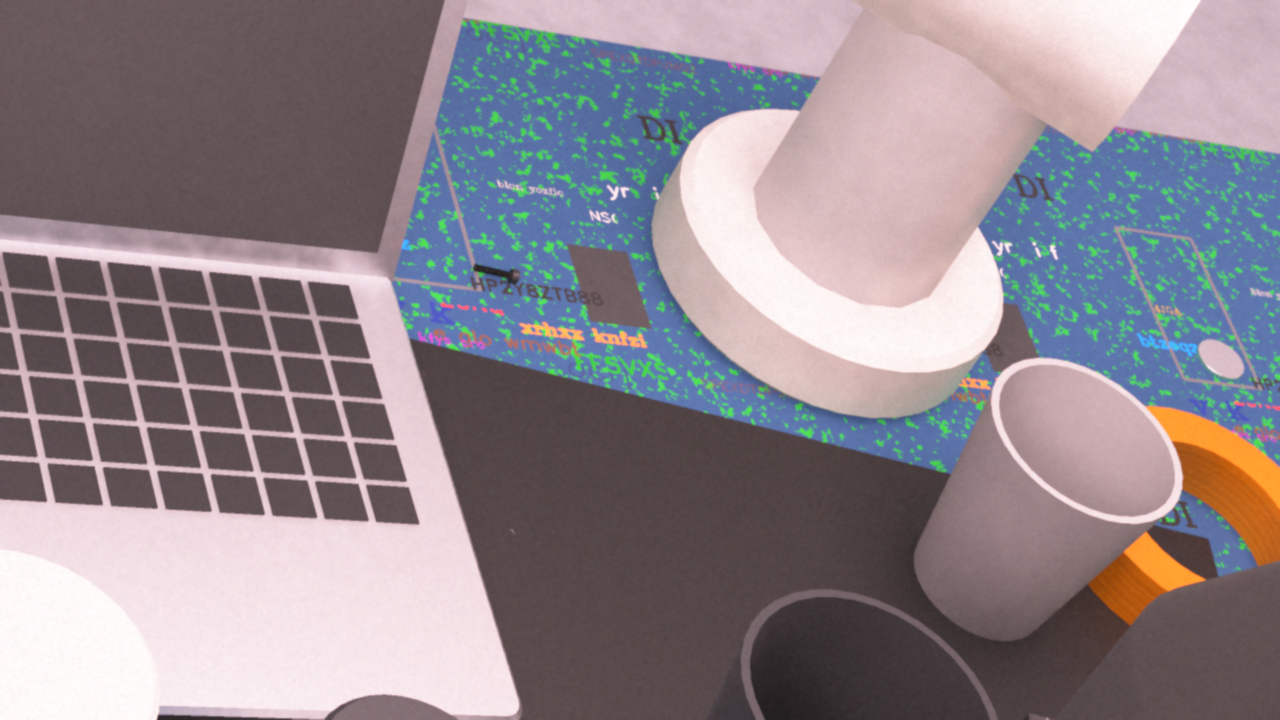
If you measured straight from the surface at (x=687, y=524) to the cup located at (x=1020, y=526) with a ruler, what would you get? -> about 0.4 feet
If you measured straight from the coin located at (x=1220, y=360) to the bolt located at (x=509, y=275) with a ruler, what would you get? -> about 1.1 feet
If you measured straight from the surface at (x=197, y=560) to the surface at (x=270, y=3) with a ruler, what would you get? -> about 0.7 feet
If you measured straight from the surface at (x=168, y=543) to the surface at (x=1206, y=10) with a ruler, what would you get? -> about 7.4 feet
